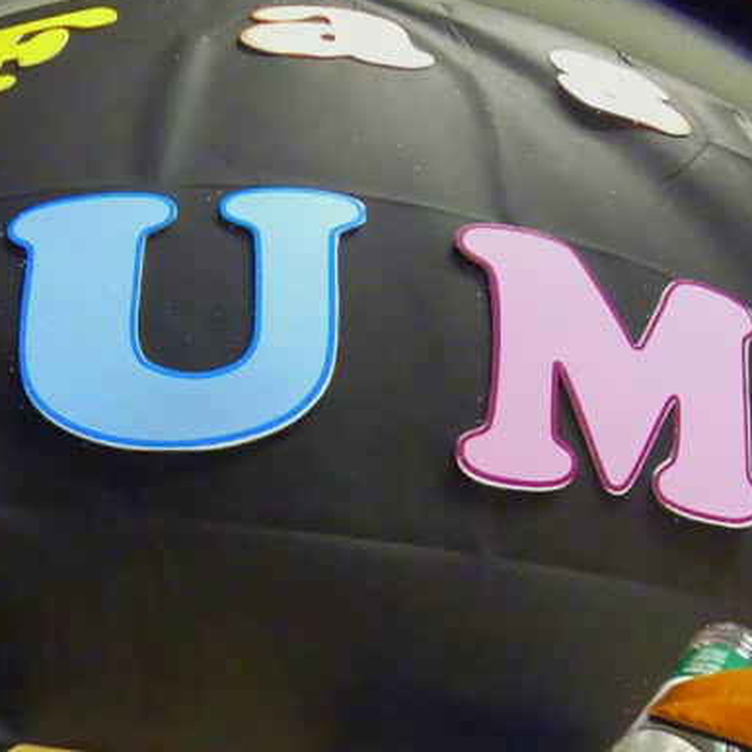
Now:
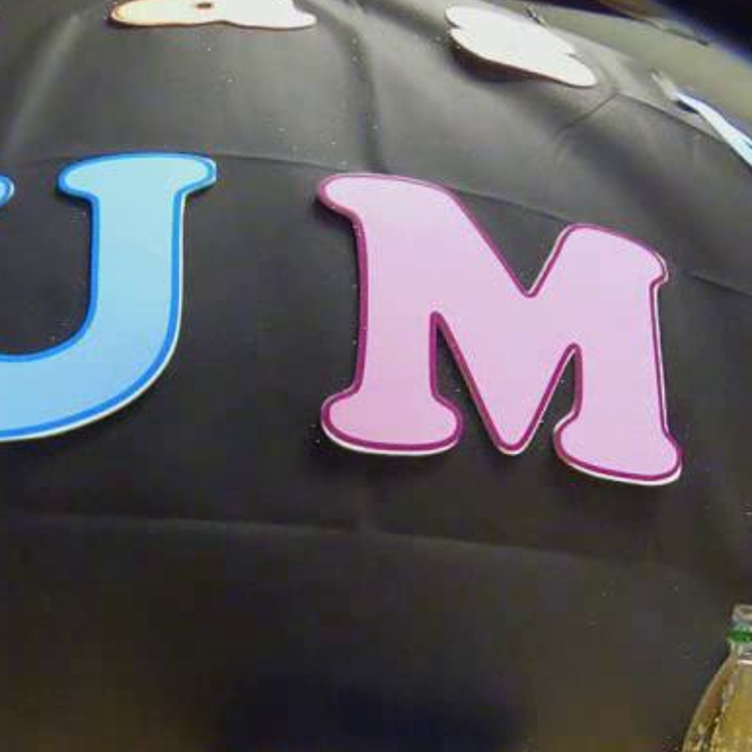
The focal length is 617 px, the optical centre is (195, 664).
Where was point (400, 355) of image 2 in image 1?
[526, 399]
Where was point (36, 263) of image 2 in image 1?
[201, 285]
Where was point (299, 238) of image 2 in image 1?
[435, 280]
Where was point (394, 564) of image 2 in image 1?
[509, 586]
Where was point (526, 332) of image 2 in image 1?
[634, 383]
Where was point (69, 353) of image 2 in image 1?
[234, 374]
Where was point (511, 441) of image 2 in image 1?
[617, 482]
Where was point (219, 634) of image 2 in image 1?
[350, 640]
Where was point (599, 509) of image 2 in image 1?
[688, 547]
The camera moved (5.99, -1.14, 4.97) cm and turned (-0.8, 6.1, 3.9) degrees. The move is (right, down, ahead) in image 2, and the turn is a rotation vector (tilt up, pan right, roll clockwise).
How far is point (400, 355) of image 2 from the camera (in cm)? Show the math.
Same point in image 1: (526, 399)
Lens distortion: too large to triangulate
Estimated depth ~ 41.3 cm
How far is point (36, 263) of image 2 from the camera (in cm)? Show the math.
Same point in image 1: (201, 285)
Lens distortion: too large to triangulate
Estimated depth ~ 38.6 cm
